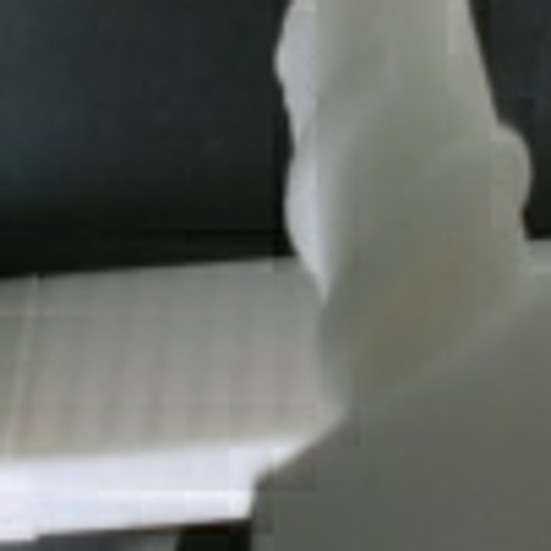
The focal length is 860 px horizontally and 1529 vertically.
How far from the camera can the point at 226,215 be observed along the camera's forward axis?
0.719 feet

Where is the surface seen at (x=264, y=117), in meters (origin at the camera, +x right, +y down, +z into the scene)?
(-0.003, -0.021, 0.202)

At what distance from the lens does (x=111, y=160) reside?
0.696 ft

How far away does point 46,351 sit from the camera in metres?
0.23

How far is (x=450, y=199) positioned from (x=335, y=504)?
2.0 cm

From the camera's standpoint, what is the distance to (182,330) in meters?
0.22

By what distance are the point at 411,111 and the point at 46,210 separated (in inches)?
6.09

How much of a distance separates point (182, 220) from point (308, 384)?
3.9cm

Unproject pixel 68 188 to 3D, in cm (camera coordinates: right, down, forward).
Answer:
(-4.9, -1.2, 21.8)

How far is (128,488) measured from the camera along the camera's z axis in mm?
219

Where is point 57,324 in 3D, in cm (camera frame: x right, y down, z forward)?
(-5.3, 0.6, 22.8)

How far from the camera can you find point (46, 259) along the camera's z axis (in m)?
0.23

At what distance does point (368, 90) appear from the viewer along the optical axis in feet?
0.28

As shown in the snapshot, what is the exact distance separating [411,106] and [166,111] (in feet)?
0.41

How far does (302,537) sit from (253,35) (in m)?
0.12

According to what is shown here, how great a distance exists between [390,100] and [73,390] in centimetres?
15.1

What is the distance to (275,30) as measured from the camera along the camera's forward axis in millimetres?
188

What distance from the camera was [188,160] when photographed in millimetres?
211
